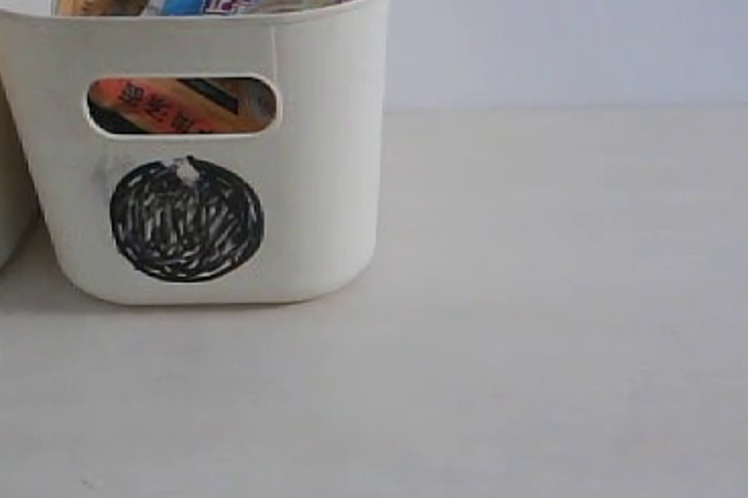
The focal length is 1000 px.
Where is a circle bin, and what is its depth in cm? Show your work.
Position in the image: (283, 232)
Edges: (7, 91), (381, 104)
Span in the image = √((381 - 7)² + (104 - 91)²) = 374 px
Physical span ≈ 15.7 cm
Distance from the camera = focal length × physical span / span in the image = 1000 × 15.7 / 374 = 42.0 cm
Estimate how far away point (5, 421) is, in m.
0.41
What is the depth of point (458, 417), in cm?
40.8
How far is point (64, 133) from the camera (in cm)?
41.5
